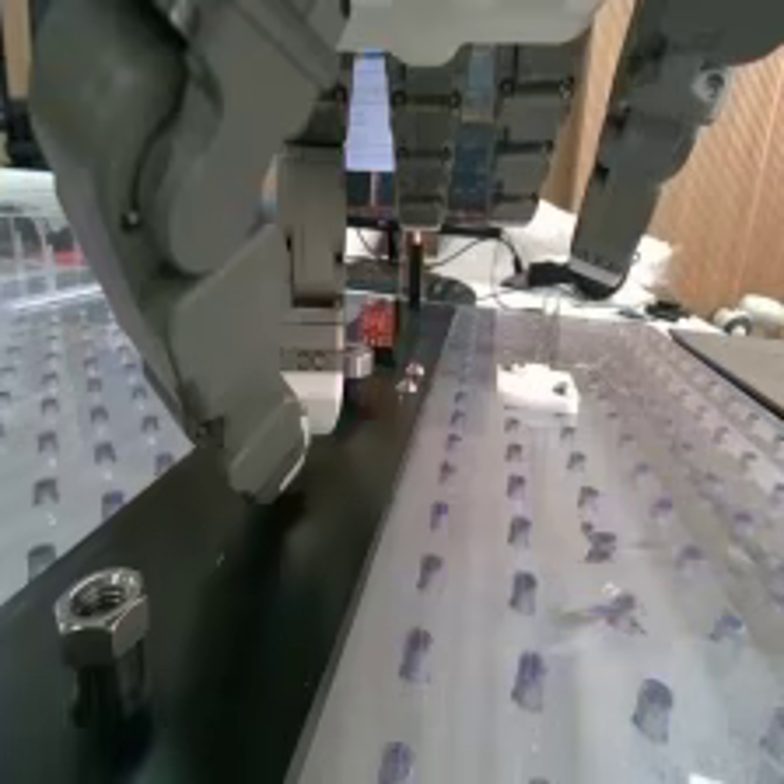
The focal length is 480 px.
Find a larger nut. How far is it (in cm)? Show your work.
Position in the image: (103, 617)
Edges: (94, 576), (111, 661)
Apparent size = sqrt((111 - 94)**2 + (661 - 576)**2) = 87 px
True size ~ 1.3 cm
Depth = focal length * true size / apparent size = 480 * 1.3 / 87 = 7.2 cm
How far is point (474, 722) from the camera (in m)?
0.089
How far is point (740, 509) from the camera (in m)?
0.162
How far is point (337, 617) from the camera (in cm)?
10.1
